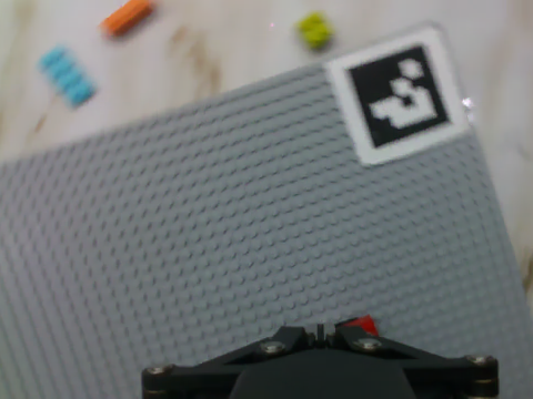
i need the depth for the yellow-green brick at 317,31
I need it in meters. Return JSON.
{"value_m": 0.287}
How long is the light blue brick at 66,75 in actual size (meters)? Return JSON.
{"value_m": 0.033}
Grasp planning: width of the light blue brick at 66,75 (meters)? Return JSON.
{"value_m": 0.019}
